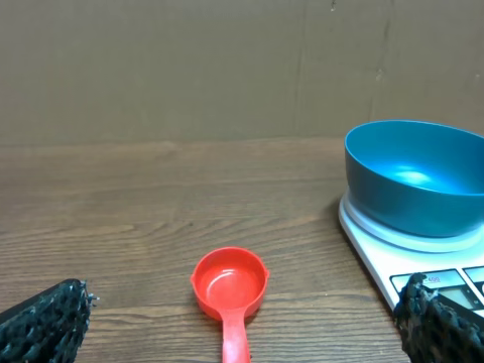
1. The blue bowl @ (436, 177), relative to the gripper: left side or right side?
right
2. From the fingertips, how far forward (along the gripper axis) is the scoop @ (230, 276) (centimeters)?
approximately 16.5 centimeters
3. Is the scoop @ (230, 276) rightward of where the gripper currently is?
no
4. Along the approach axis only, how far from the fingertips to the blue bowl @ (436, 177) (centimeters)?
approximately 29.1 centimeters
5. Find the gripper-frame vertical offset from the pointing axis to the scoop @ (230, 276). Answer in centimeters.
down 14.2 centimeters
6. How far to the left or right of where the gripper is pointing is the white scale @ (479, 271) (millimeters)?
right 214 millimeters
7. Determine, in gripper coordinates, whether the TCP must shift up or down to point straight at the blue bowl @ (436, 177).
down
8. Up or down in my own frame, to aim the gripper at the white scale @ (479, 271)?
down
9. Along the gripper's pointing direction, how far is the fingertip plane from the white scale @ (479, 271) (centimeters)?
approximately 16.3 centimeters
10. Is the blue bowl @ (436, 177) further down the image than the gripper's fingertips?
no
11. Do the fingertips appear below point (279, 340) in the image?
no
